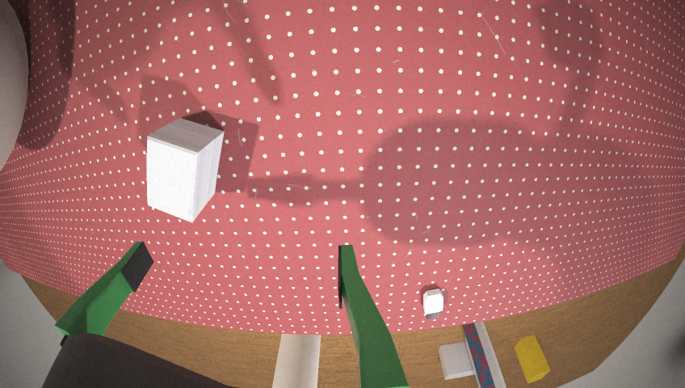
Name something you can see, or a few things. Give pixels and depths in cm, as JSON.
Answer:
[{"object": "plug", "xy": [433, 303], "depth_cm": 22.1}, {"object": "block", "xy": [182, 167], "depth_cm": 13.0}]

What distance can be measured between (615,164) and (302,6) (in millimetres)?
272

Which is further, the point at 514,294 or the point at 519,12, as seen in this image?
the point at 514,294

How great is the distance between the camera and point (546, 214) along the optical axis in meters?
0.186

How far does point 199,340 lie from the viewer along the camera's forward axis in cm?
188.6

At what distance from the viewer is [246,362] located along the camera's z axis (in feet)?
6.604

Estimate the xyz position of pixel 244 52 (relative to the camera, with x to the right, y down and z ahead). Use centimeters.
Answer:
(-5.5, -7.9, 13.6)

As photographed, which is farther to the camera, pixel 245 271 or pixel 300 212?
pixel 245 271

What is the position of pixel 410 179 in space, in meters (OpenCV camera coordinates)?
(0.043, -0.009, 0.174)

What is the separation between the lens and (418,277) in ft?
0.712

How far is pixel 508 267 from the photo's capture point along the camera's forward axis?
21.3 cm

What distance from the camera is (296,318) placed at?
247mm

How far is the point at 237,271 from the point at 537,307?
1.044ft

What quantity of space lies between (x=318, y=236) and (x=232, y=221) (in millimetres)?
64

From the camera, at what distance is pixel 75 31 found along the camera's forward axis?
0.378ft

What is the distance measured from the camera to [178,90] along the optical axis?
14.5 cm

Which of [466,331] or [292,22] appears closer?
[292,22]

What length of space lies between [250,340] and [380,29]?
7.105 feet
